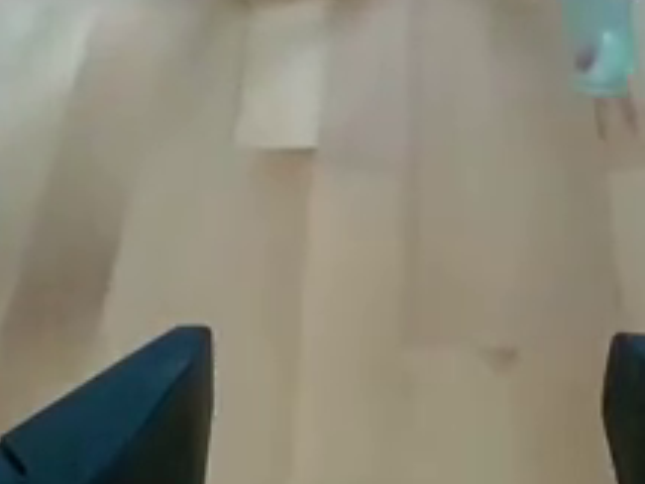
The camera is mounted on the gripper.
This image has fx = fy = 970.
[INFO] the point at (485, 426) z distance from camera: 15.6 inches
[INFO] the point at (60, 69) depth (from camera): 21.7 inches
[INFO] the point at (610, 173) / the point at (114, 286) distance: 9.6 inches
[INFO] distance from camera to the point at (610, 173): 18.2 inches
[INFO] camera proximity the point at (242, 7) vs the point at (319, 283): the point at (319, 283)
